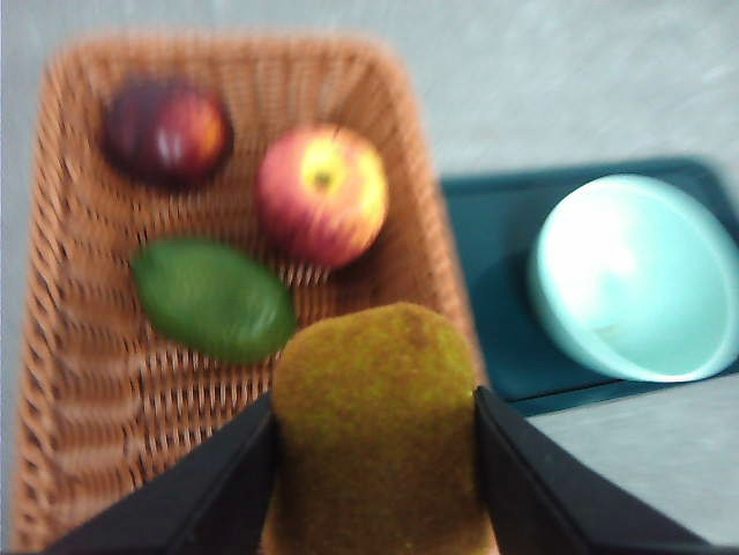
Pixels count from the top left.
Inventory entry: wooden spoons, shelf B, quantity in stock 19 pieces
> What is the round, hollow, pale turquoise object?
A bowl
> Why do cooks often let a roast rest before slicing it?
Resting helps the meat keep more of its juices when it is cut.
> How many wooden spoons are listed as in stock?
The entry lists 19 pieces in stock.
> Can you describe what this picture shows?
A gripper holds a brownish-green object over a woven basket with fruit-like items in it, next to a pale bowl on a dark teal tray.
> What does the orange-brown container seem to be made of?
Woven wicker or a similar material
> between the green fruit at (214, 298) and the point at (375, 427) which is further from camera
the green fruit
